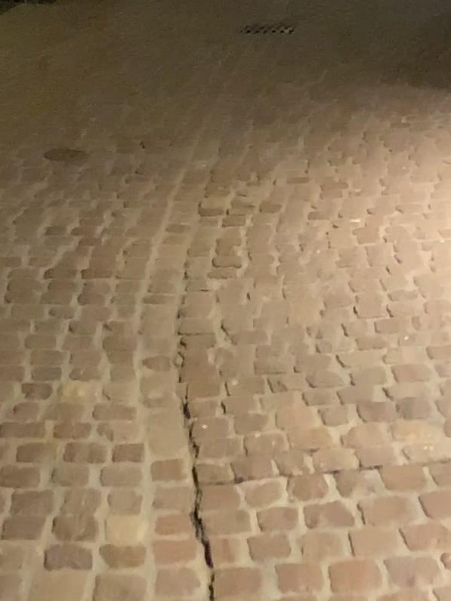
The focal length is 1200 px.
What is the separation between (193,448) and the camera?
2768 millimetres

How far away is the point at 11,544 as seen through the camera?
7.86 feet

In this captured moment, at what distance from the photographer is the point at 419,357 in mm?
3098

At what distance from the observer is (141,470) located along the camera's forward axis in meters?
2.68

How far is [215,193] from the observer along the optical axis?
14.8 ft

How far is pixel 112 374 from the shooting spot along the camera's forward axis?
123 inches

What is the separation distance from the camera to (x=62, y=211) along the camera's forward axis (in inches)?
171

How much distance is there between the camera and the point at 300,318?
11.2 ft
